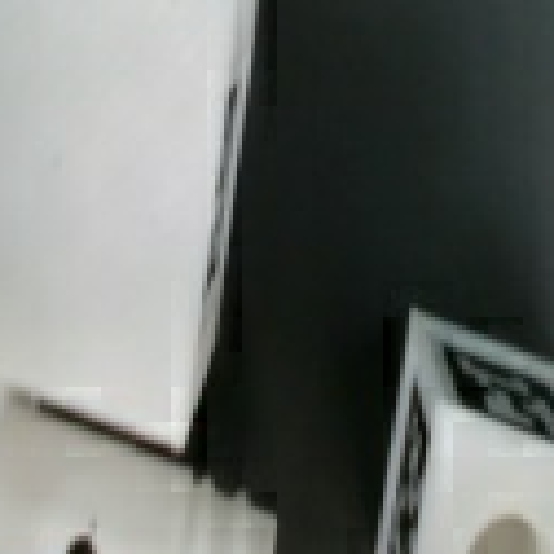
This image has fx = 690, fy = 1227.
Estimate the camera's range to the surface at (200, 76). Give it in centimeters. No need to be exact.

about 10 centimeters

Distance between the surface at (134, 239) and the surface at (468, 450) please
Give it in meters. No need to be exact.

about 0.05 meters

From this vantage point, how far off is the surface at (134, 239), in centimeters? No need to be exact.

about 10 centimeters

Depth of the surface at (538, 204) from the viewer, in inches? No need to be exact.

about 5 inches

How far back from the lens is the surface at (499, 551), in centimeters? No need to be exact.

about 11 centimeters

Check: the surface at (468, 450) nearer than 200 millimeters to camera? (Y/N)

Y

